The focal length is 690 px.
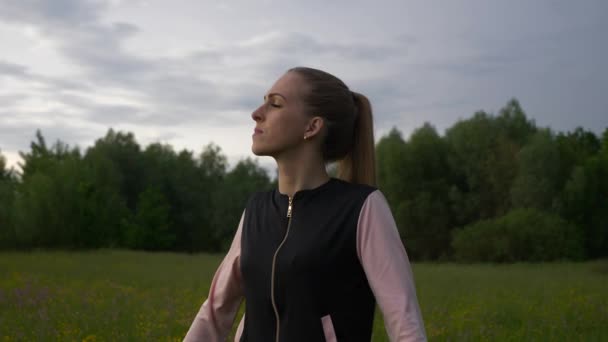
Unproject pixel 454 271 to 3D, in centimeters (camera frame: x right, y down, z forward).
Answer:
(610, 408, 2780)

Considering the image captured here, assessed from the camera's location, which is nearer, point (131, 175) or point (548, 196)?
point (548, 196)

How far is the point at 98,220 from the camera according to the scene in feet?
161

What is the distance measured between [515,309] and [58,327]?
7.08 metres

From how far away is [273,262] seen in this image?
8.28ft

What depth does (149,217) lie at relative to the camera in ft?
197

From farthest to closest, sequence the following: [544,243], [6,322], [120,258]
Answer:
[544,243]
[120,258]
[6,322]

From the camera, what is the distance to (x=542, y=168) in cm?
4681

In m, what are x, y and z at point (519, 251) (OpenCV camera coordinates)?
(13.93, 5.21, 44.31)

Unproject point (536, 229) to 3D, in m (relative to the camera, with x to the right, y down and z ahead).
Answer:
(14.74, 3.71, 43.44)

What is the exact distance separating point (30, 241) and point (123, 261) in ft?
62.1

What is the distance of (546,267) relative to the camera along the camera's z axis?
30.4m

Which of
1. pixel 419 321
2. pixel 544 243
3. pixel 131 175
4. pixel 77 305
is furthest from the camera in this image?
pixel 131 175

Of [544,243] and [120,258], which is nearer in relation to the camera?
[120,258]

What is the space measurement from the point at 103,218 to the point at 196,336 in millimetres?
49346

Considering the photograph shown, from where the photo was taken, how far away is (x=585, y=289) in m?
15.8

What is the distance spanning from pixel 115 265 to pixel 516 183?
1257 inches

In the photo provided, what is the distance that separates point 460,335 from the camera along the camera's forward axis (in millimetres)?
7574

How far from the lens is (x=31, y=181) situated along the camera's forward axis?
46.1 metres

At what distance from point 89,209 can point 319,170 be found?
4790 cm

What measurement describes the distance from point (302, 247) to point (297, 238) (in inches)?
1.9

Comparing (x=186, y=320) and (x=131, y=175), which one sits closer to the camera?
(x=186, y=320)

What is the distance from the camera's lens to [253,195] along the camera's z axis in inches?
117
